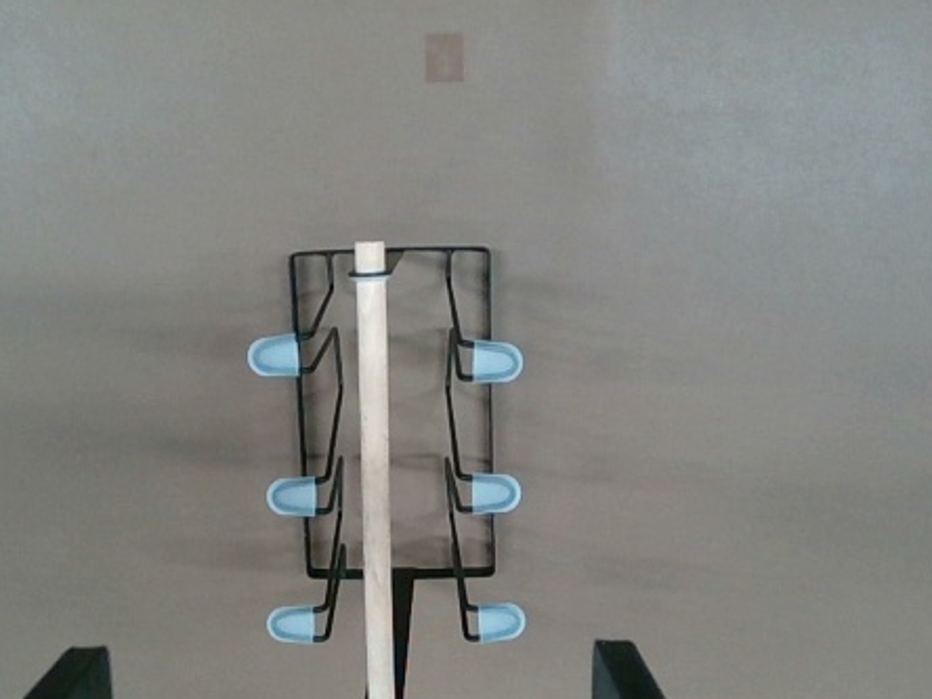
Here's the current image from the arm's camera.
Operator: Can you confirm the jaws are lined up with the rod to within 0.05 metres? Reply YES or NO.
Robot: NO
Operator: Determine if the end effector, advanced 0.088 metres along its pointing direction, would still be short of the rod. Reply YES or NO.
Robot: YES
